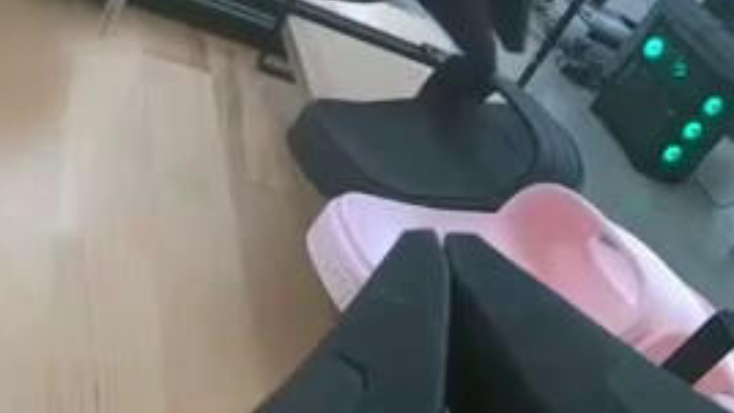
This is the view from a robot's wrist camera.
The depth at the surface at column 376, row 160 is 445 mm.
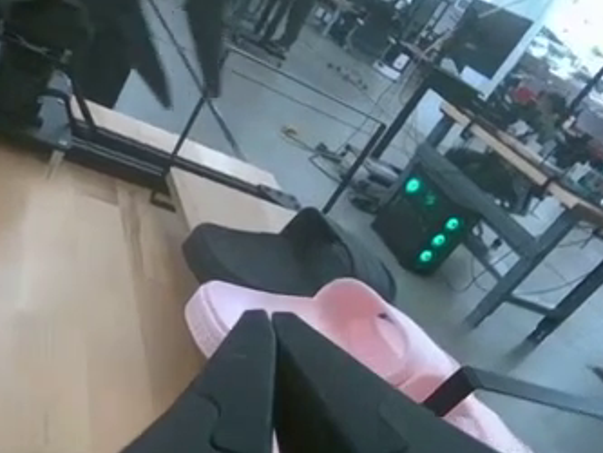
The depth at the surface at column 368, row 149 is 4578 mm.
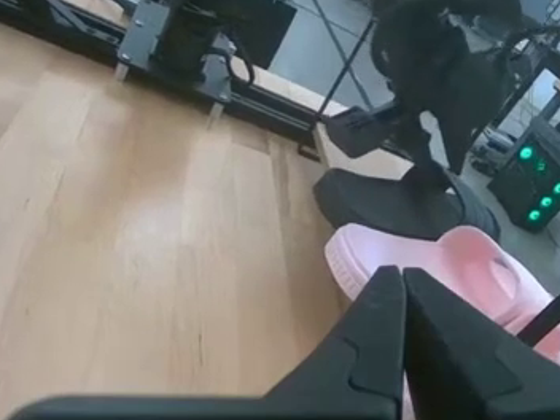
The depth at the surface at column 247, row 384 is 343 mm.
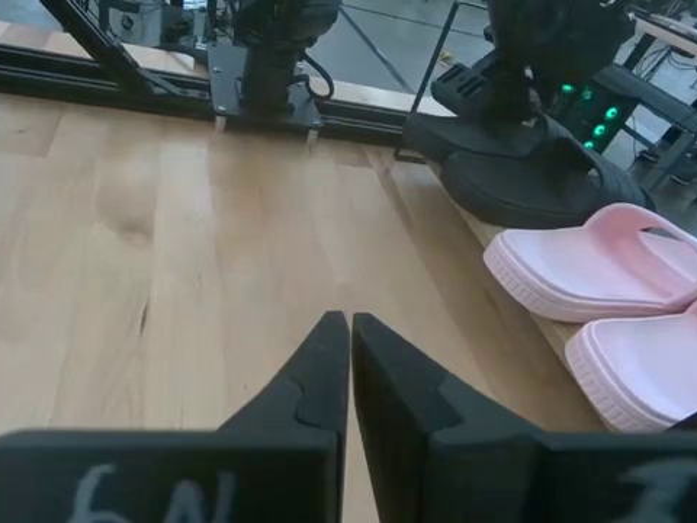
The depth at the surface at column 119, row 217 is 358 mm.
